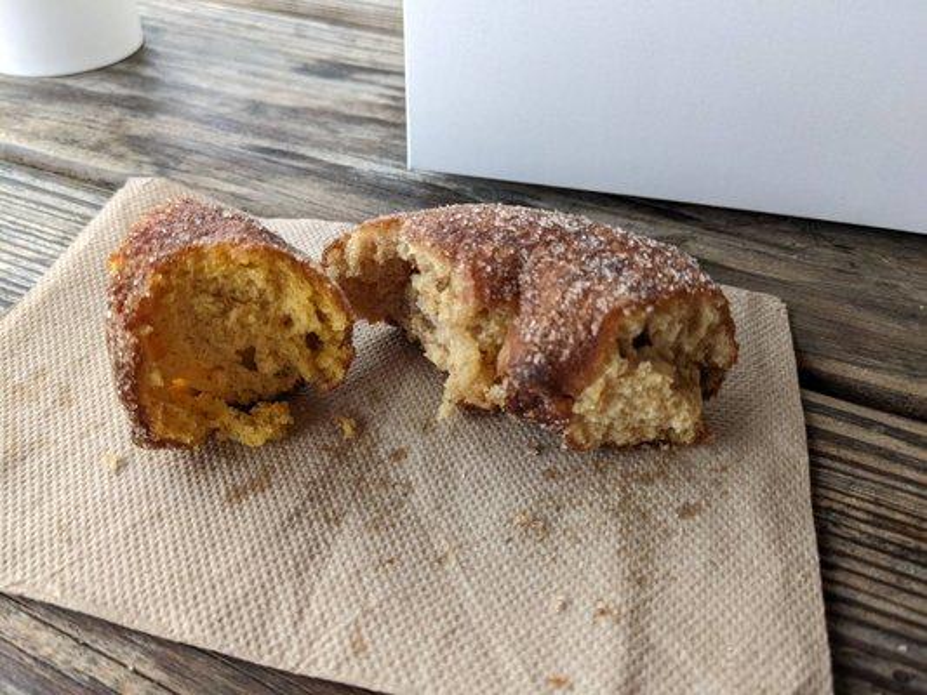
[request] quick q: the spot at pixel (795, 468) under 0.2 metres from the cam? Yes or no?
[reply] No.
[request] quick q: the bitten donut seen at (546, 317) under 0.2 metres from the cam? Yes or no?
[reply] No.
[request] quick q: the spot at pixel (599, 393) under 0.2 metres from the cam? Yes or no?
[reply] No.
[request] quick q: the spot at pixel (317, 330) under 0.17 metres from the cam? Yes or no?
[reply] No.
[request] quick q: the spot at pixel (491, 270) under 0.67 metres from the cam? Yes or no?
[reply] Yes.
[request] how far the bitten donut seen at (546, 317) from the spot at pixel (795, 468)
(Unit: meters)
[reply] 0.058 metres.
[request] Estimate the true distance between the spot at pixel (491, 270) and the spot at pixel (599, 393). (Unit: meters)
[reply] 0.031 metres.
